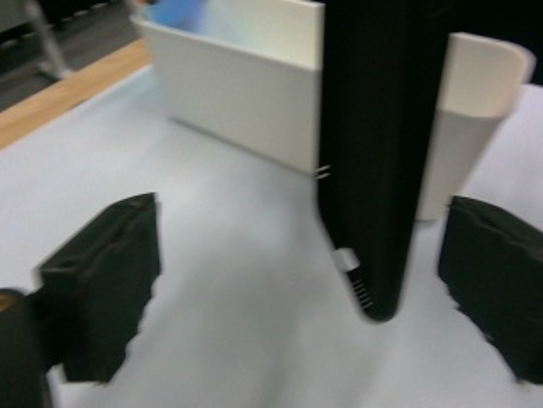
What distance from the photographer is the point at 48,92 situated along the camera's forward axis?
0.43m

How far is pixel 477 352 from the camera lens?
0.674 ft

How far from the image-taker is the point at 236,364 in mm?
203

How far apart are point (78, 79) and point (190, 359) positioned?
1.293 feet

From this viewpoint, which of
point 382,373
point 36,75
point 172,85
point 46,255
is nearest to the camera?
point 382,373

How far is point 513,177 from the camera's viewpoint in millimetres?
295

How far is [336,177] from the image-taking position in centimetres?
17.1

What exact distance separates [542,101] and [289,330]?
1.124 ft

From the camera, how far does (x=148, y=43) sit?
0.29 metres

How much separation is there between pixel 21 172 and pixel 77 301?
308 millimetres

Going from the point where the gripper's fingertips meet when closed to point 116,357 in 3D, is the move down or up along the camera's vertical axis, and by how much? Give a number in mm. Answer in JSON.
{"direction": "down", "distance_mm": 23}

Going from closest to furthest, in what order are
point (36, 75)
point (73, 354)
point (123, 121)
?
point (73, 354)
point (123, 121)
point (36, 75)

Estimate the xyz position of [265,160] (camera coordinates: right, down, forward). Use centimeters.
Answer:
(-0.5, -3.7, 31.2)

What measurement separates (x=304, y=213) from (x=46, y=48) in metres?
1.71

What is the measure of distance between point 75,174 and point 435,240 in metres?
0.29

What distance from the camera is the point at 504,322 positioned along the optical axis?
7.6cm

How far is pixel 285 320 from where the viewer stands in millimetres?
220

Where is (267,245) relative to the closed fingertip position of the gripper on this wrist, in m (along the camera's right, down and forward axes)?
(-0.011, 0.021, 0.142)

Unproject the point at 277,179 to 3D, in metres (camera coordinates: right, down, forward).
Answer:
(0.005, -0.020, 0.298)

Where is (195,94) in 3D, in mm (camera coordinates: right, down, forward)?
(-62, -90, 302)

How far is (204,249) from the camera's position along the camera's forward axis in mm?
254

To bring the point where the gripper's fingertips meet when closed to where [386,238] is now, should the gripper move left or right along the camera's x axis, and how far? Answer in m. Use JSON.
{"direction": "right", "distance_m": 0.027}

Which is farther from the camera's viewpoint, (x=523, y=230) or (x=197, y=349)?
(x=197, y=349)

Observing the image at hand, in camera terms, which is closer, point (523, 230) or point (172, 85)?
point (523, 230)

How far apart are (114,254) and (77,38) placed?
2269mm

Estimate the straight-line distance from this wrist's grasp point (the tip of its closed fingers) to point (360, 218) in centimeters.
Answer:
3.8
